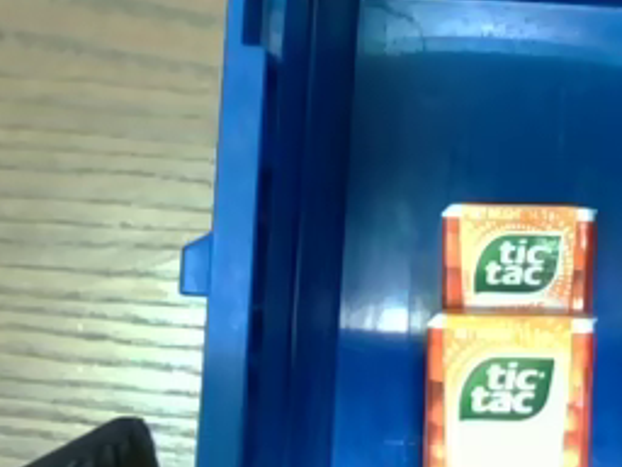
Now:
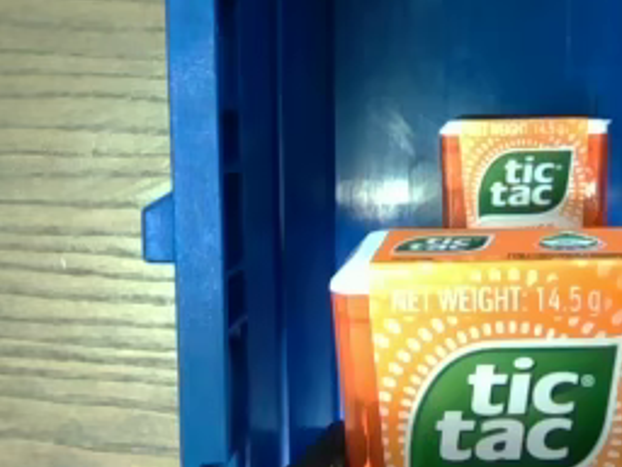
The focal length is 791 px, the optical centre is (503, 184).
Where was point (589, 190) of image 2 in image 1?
[576, 273]
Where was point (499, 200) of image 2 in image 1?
[493, 279]
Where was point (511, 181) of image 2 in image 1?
[505, 261]
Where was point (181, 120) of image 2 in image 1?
[226, 170]
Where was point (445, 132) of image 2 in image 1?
[447, 214]
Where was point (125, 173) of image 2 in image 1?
[147, 245]
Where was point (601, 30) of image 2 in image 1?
[591, 133]
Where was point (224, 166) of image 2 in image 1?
[258, 215]
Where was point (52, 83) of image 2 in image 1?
[91, 161]
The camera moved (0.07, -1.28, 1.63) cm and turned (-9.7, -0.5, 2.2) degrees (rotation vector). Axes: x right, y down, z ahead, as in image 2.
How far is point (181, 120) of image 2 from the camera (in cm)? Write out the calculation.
Match in image 1: (226, 170)
Lens distortion: small
With the camera's turn undone = (226, 170) rotated by (9.7, 0.5, -2.2) degrees = (226, 45)
Parallax in y = 45 - 120 = -75 px
Pixels from centre = 45 - 184 = -139 px
Depth = (focal length × move down - pixels from centre × move ahead) / parallax = (791 × (-1.28) - (-139) × 1.63) / (-75) = (-1012.48 - (-226.57)) / (-75) = -785.91 / (-75) = 10.5 cm
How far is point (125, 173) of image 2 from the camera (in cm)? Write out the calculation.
Match in image 1: (147, 245)
Lens distortion: small
With the camera's turn undone = (147, 245) rotated by (9.7, 0.5, -2.2) degrees = (155, 124)
Parallax in y = 124 - 173 = -49 px
Pixels from centre = 124 - 184 = -60 px
Depth = (focal length × move down - pixels from centre × move ahead) / parallax = (791 × (-1.28) - (-60) × 1.63) / (-49) = (-1012.48 - (-97.8)) / (-49) = -914.68 / (-49) = 18.7 cm
